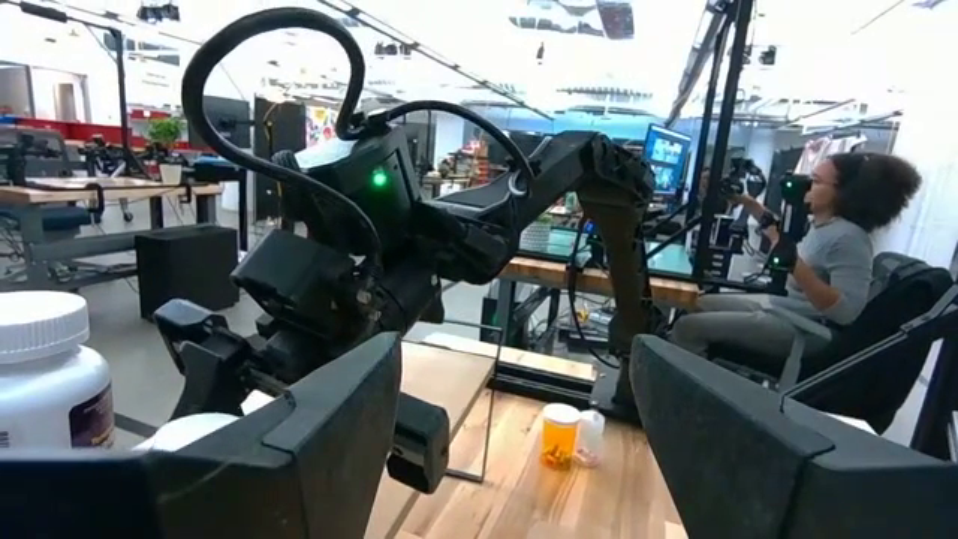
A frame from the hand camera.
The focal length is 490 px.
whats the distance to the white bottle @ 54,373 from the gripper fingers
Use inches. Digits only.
10.5
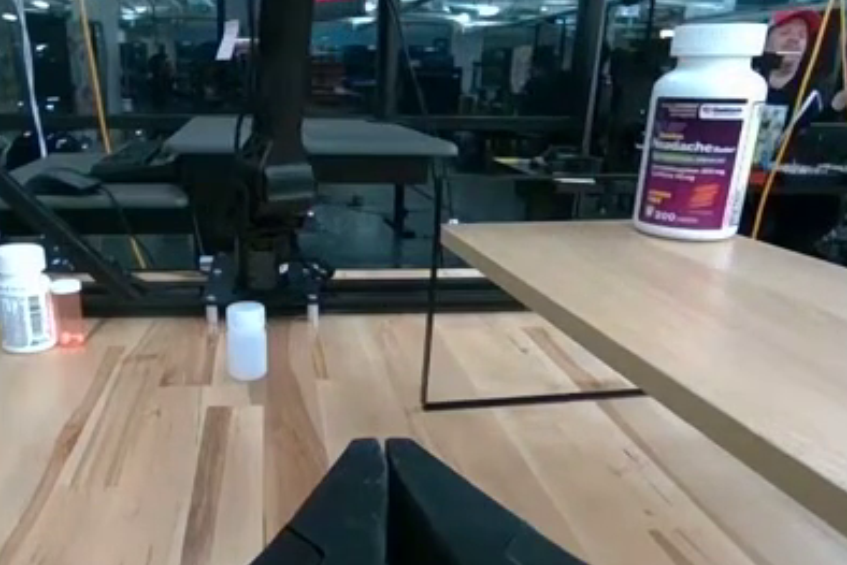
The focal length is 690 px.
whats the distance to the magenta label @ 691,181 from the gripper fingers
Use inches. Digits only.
16.0
